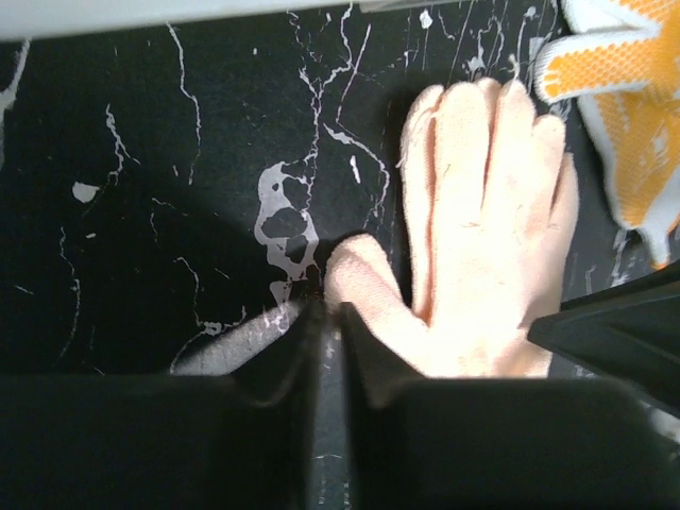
- pixel column 372, row 322 z distance from camera: 164 millimeters
- pixel column 113, row 301 depth: 121 millimeters
- depth of pixel column 474, row 356: 209 millimeters
- pixel column 295, row 340 depth: 103 millimeters
- farther of pixel column 475, row 115 and pixel column 673, row 116: Pixel column 673, row 116
